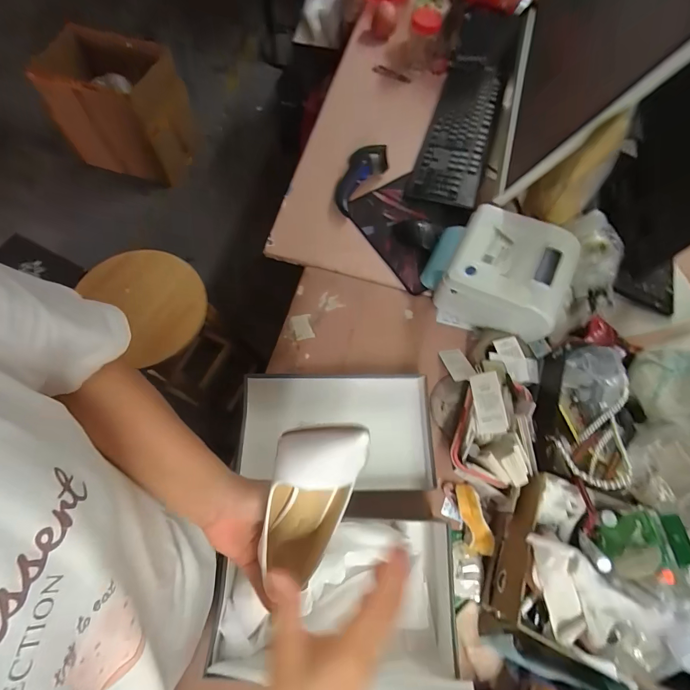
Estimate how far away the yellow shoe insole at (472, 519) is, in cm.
54.0
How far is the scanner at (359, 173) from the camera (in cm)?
74.8
